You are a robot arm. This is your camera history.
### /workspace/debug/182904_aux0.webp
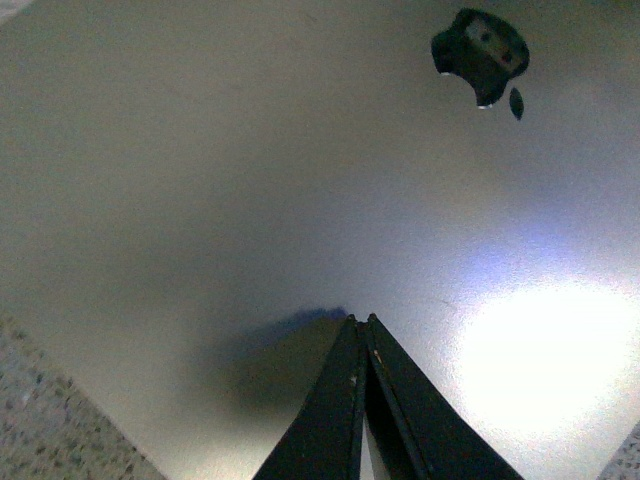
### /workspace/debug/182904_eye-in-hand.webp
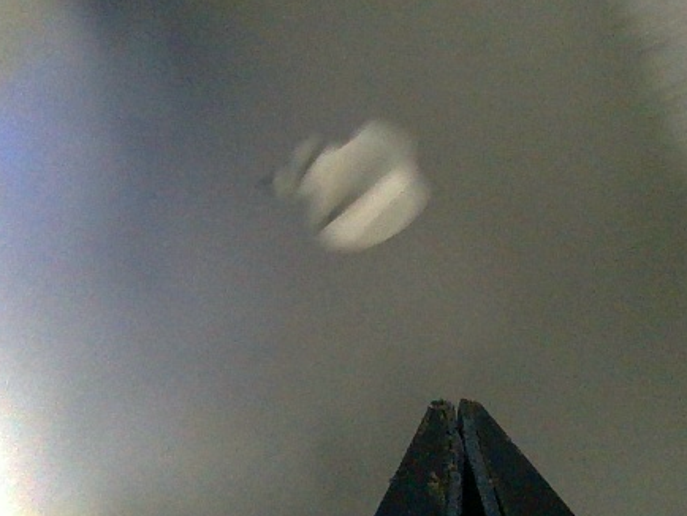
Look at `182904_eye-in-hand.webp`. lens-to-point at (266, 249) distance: 0.14 metres.
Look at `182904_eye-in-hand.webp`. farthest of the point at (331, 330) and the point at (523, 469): The point at (331, 330).
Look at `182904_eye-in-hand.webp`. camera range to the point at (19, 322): 0.12 metres.
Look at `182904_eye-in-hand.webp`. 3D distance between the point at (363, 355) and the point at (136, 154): 0.06 metres.
